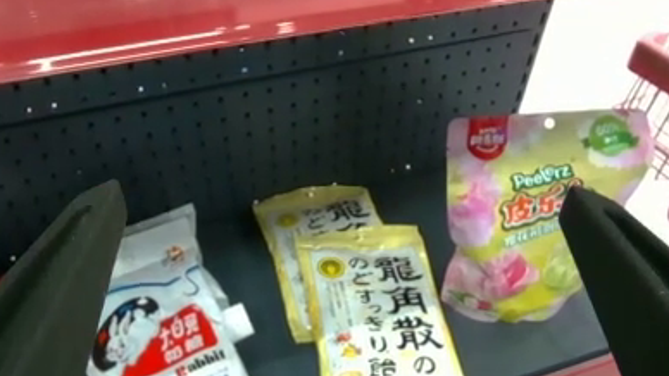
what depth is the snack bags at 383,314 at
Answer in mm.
Roughly 520 millimetres
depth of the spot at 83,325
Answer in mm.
Roughly 101 millimetres
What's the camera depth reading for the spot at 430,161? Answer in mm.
Roughly 705 millimetres
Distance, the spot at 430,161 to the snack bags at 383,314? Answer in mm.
Roughly 248 millimetres
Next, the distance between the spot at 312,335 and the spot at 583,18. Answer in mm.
Roughly 466 millimetres
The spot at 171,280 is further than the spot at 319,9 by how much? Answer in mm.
Roughly 336 millimetres
